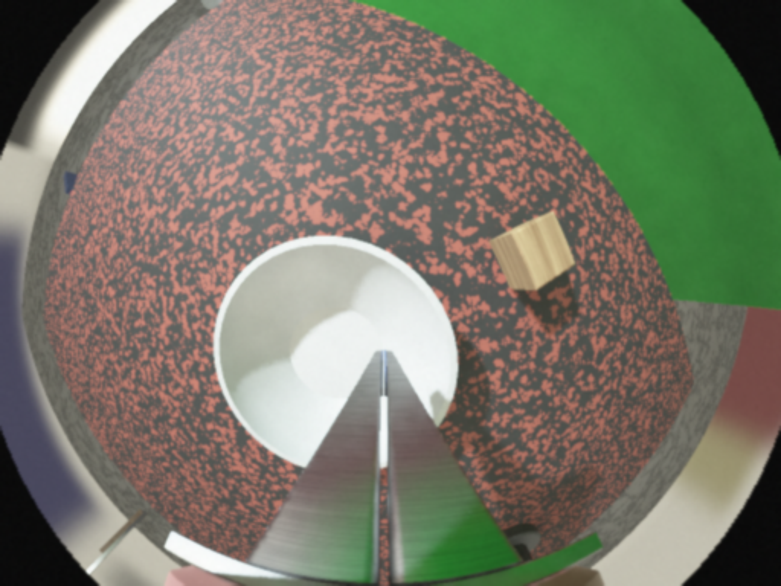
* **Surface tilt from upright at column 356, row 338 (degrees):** 90
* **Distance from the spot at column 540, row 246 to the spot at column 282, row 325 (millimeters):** 188
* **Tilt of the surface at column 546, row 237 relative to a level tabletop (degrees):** 0
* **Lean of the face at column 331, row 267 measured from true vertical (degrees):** 46
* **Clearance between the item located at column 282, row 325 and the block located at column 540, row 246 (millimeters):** 63
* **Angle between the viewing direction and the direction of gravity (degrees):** 3
